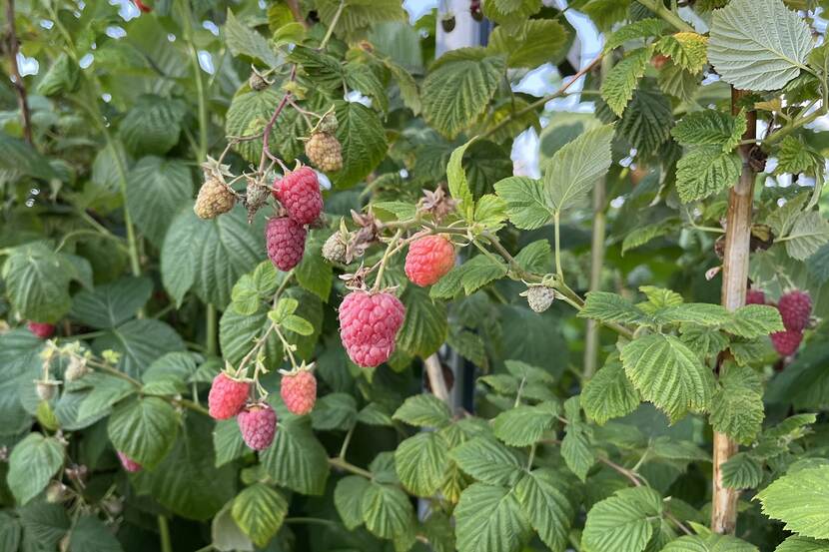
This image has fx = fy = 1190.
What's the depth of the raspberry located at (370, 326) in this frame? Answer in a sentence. Measured from the camera, the raspberry located at (370, 326) is 0.424 metres away.
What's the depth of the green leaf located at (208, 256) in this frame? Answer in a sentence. Measured from the camera, the green leaf located at (208, 256) is 0.591 metres away.
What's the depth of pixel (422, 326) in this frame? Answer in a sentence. Measured from the camera, pixel (422, 326) is 0.533 metres away.
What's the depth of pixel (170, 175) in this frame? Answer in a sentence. Measured from the camera, pixel (170, 175) is 0.665 metres away.
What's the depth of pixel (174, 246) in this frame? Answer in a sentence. Measured from the camera, pixel (174, 246) is 0.599 metres away.
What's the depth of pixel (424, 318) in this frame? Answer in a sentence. Measured from the camera, pixel (424, 318) is 0.534 metres away.
